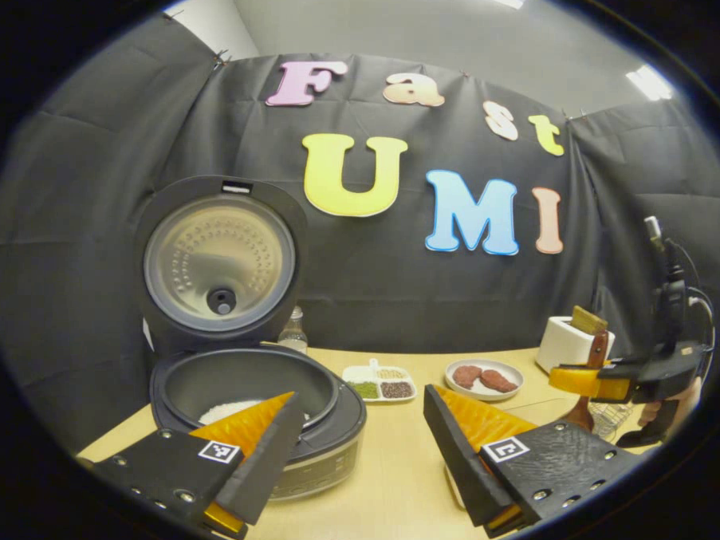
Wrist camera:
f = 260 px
[request] Depth reading at the spot at pixel (297, 209)? Roughly is fine. Don't use digits.
[reply] Thirty-five centimetres.
[request] Depth reading at the rice cooker at (255, 392)? Roughly is fine. Don't use digits.
[reply] Thirty-five centimetres.
[request] Depth reading at the spot at pixel (236, 277)? Roughly is fine. Don't use digits.
[reply] Thirty-five centimetres.
[request] Depth reading at the spot at pixel (199, 417)? Roughly is fine. Don't use digits.
[reply] Twenty-four centimetres.
[request] Depth reading at the spot at pixel (322, 206)? Roughly is fine. Don't use digits.
[reply] Seventy-nine centimetres.
[request] Depth reading at the spot at pixel (548, 321)? Roughly is fine. Don't use digits.
[reply] Sixty-three centimetres.
